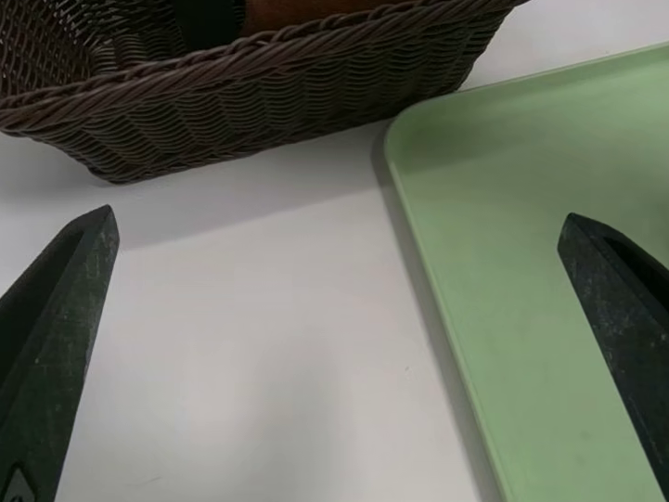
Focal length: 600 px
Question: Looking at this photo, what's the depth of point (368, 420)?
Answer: around 270 mm

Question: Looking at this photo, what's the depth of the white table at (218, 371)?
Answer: around 289 mm

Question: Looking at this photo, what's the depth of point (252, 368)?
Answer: around 288 mm

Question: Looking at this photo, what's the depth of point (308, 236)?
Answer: around 327 mm

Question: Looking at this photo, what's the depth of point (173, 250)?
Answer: around 331 mm

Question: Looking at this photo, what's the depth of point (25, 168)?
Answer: around 377 mm

